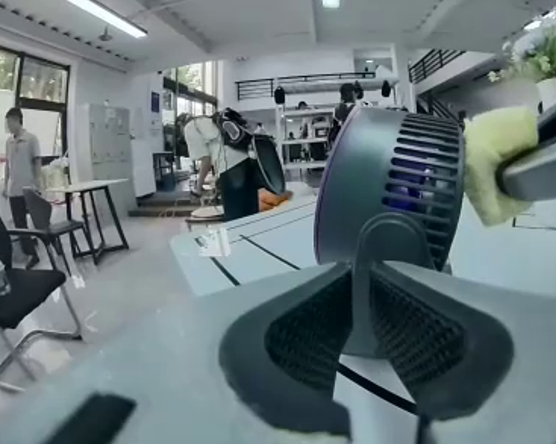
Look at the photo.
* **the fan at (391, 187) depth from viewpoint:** 11.7 centimeters
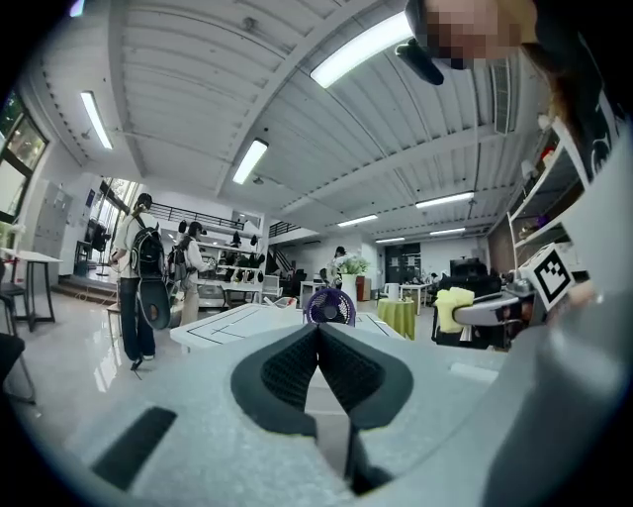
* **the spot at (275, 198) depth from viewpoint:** 375.4 centimeters
